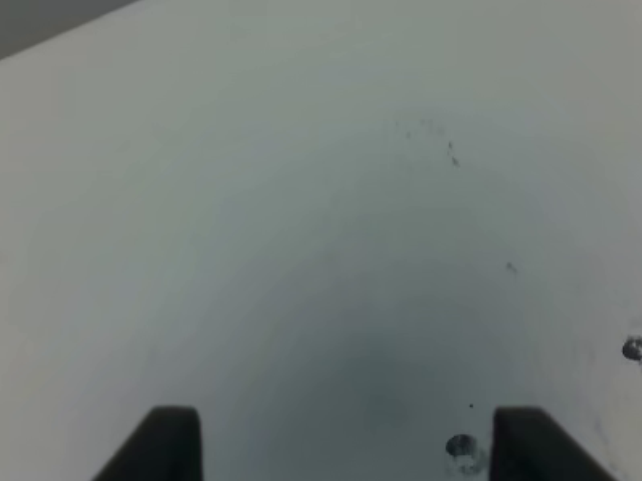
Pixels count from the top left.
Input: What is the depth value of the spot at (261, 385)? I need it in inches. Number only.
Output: 13.1
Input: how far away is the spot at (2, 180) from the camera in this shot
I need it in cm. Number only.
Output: 37.4
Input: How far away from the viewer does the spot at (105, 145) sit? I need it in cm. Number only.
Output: 36.9
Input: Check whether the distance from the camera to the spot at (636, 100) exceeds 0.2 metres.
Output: Yes
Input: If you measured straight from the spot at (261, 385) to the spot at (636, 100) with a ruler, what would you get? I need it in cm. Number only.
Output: 16.0
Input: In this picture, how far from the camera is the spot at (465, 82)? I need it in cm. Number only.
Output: 34.8
